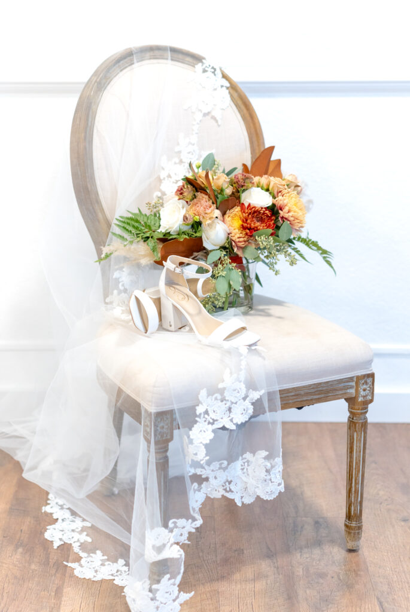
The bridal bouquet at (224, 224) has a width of 43 centimetres.
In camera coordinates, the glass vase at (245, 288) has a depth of 205 centimetres.
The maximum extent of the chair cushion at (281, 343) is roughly 55 centimetres.
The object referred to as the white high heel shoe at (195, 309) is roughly 23 centimetres long.
